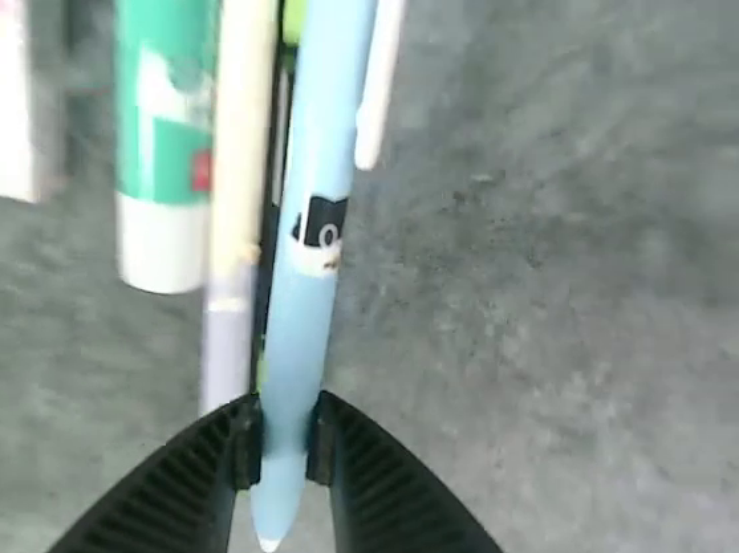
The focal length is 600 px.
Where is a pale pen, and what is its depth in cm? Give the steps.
Location: (231, 159)
Endpoints: (211, 205), (261, 209)
Size in pixels = √((261 − 211)² + (209 − 205)²) = 50 px
Real size ≈ 1.2 cm
Distance = focal length × real size / size in pixels = 600 × 1.2 / 50 = 14.4 cm
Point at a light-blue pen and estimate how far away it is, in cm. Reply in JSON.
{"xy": [301, 264], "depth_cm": 11.5}
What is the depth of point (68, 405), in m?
0.185
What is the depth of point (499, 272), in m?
0.154
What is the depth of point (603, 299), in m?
0.155
